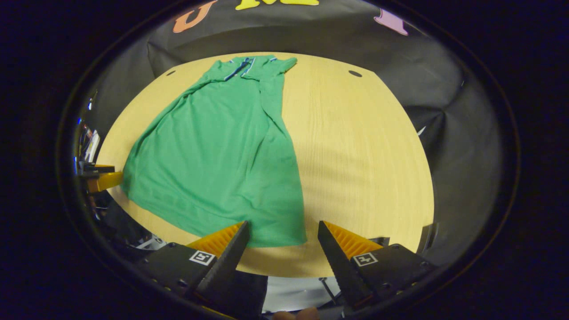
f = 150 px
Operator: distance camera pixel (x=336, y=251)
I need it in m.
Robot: 0.085 m
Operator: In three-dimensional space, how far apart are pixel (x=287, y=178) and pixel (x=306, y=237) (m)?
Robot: 0.088 m
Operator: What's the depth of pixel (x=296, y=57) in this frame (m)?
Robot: 0.411 m
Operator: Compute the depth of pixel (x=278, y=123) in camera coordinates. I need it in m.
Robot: 0.217 m
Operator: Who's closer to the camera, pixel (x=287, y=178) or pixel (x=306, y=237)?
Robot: Pixel (x=306, y=237)
